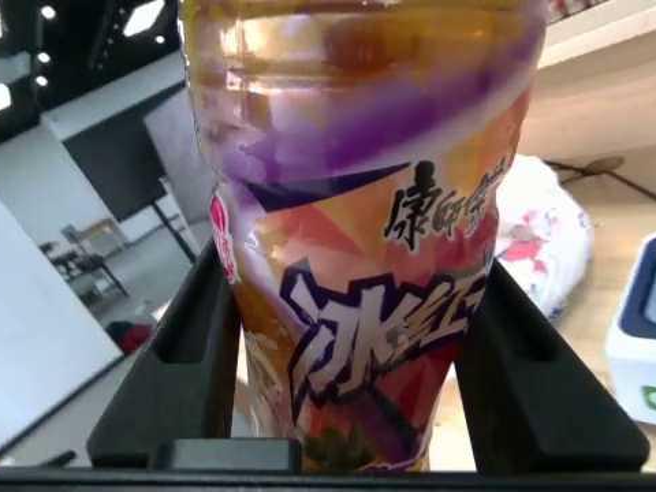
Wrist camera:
[request] I want to know how far the spot at (373, 336) is from the camera. Answer in cm.
[reply] 8.0 cm
[request] Out of the spot at (548, 129) and the spot at (397, 332), which is closer in?
[reply] The spot at (397, 332)
[request] How long would a straight line from the spot at (548, 129) to the spot at (376, 375) be, in cm?
[reply] 68.3 cm
[request] Between the spot at (373, 336) and the spot at (603, 425), how far is it, in cm?
[reply] 3.7 cm
[request] Tell me the distance from the viewpoint to the spot at (517, 424). Answer in cm.
[reply] 7.3 cm
